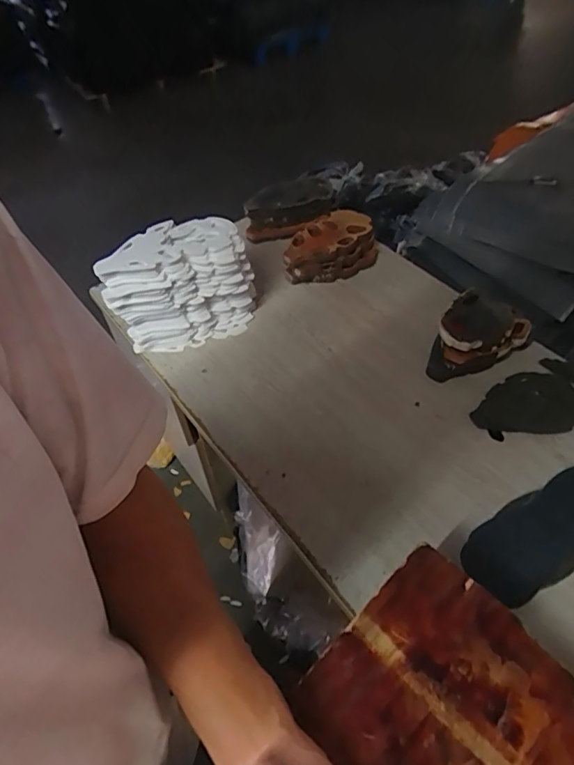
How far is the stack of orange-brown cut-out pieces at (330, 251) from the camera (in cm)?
101.2
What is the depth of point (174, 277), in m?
0.810
